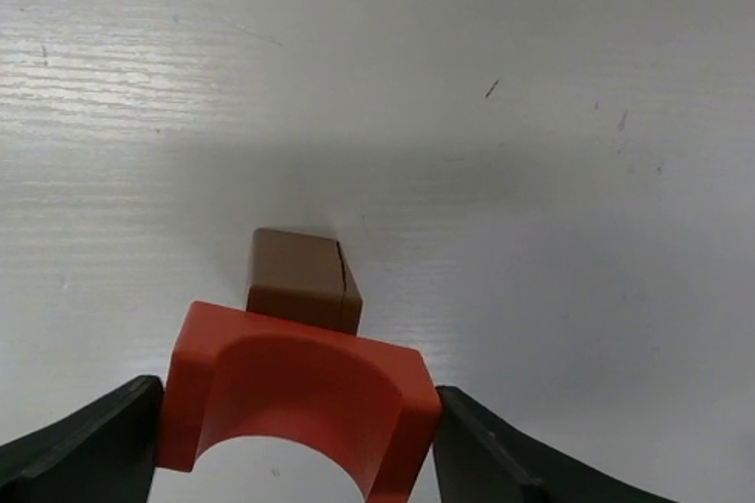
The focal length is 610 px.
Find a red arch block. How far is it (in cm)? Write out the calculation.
Position in the image: (354, 397)
Endpoints: (166, 381), (432, 435)
Apparent size = √((432 - 166)² + (435 - 381)²) = 271 px
Actual size ≈ 5.8 cm
Distance = focal length × actual size / apparent size = 610 × 5.8 / 271 = 13.1 cm
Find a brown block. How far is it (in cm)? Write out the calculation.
Position in the image: (303, 282)
Endpoints: (250, 270), (358, 289)
Apparent size = √((358 - 250)² + (289 - 270)²) = 110 px
Actual size ≈ 2.9 cm
Distance = focal length × actual size / apparent size = 610 × 2.9 / 110 = 16.1 cm
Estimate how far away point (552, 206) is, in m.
0.21
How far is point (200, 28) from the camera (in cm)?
17.9
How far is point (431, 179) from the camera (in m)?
0.20
